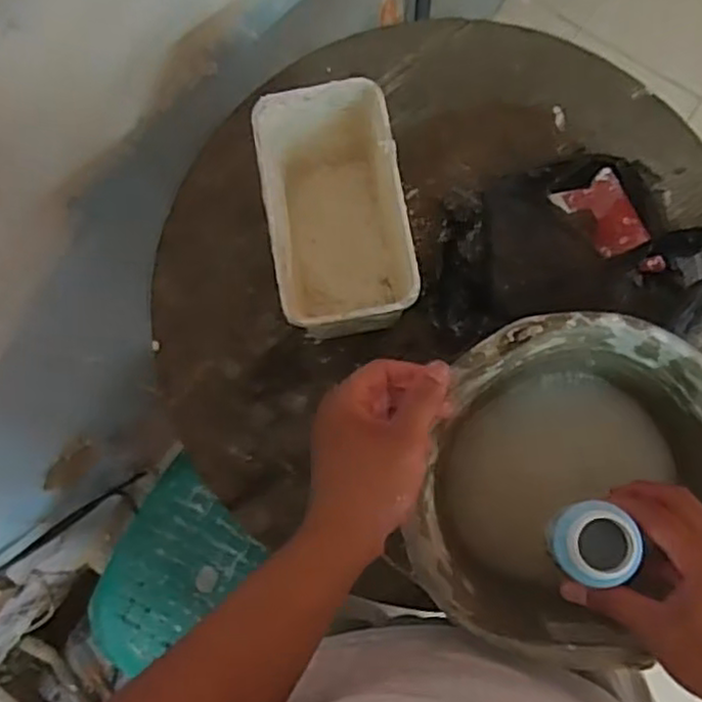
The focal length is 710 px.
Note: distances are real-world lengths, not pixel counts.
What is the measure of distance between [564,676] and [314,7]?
2.512 feet

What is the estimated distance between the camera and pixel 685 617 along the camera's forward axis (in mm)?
429

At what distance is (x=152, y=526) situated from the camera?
0.92 meters

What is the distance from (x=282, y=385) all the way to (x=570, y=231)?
29.8 centimetres

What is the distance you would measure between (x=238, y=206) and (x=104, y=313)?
260mm

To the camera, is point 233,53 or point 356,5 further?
point 356,5

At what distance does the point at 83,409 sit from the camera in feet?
3.20

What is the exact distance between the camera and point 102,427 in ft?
3.51

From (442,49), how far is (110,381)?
618 mm

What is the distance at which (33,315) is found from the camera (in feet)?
2.42

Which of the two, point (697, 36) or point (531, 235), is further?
point (697, 36)

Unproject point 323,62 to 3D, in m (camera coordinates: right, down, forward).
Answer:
(-0.028, -0.298, 0.731)

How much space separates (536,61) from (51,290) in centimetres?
55.8

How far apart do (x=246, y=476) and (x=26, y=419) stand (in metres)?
0.35

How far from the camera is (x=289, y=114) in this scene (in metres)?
0.59

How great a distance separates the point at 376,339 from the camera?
69.6 centimetres

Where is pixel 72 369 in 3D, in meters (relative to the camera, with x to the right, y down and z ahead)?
(-0.347, 0.024, 0.880)

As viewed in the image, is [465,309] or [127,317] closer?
[465,309]

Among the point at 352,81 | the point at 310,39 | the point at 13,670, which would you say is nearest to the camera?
the point at 352,81

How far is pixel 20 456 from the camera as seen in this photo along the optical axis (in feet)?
2.95

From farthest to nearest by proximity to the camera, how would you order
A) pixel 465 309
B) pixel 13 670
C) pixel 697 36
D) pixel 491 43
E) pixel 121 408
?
pixel 697 36, pixel 13 670, pixel 121 408, pixel 491 43, pixel 465 309

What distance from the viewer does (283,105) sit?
590 mm

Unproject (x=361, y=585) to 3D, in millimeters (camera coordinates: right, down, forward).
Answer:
(9, 202, 609)
